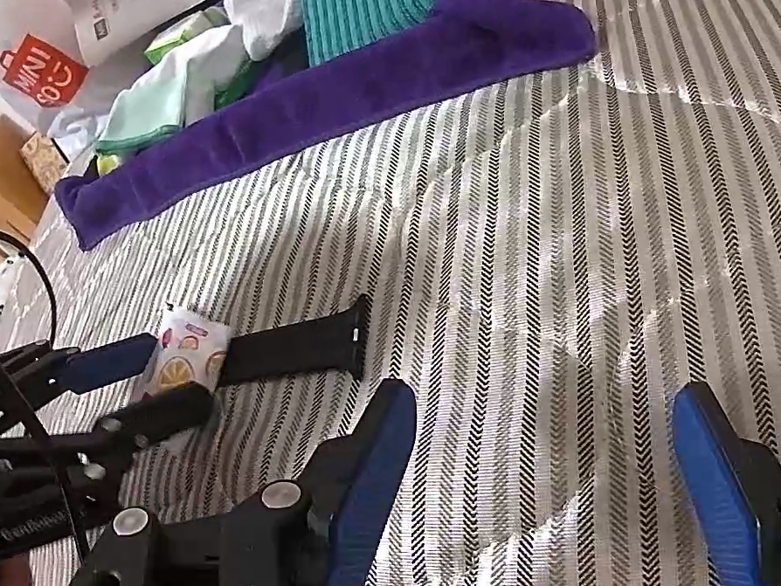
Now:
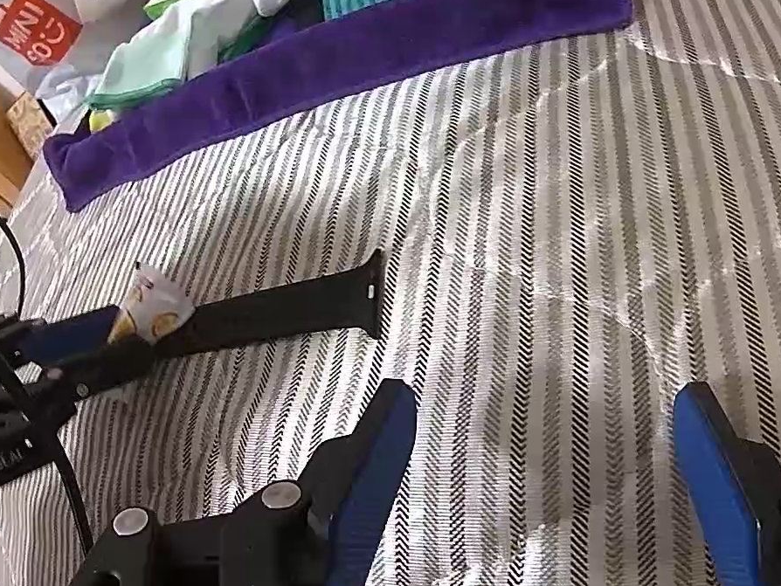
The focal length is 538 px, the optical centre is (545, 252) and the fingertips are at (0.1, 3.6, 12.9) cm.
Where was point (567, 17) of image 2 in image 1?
[532, 54]
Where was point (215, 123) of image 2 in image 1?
[212, 167]
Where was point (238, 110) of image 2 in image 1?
[233, 154]
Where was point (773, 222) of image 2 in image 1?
[721, 250]
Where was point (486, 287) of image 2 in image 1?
[449, 322]
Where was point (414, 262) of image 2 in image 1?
[387, 299]
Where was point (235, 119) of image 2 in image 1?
[230, 162]
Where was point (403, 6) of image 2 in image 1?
[376, 52]
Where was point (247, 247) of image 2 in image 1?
[242, 287]
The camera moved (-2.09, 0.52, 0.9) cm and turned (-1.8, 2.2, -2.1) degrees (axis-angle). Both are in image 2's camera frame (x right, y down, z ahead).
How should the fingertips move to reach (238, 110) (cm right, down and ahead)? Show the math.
Match in image 1: (233, 154)
Lens distortion: too large to triangulate
Depth ≈ 23.8 cm
Right of the camera ≈ -15.8 cm
Down from the camera ≈ -7.3 cm
Offset = (right, down, depth) - fingertips = (-15.8, -7.3, 23.8) - (0.1, 3.6, 12.9) = (-15.9, -10.9, 10.9) cm
Between the fingers? no
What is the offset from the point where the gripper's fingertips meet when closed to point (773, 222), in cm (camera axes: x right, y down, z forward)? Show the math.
Match in image 1: (721, 250)
Lens distortion: too large to triangulate
Depth ≈ 15.1 cm
Right of the camera ≈ 6.9 cm
Down from the camera ≈ -0.9 cm
Offset = (right, down, depth) - fingertips = (6.9, -0.9, 15.1) - (0.1, 3.6, 12.9) = (6.8, -4.5, 2.2) cm
Between the fingers? no
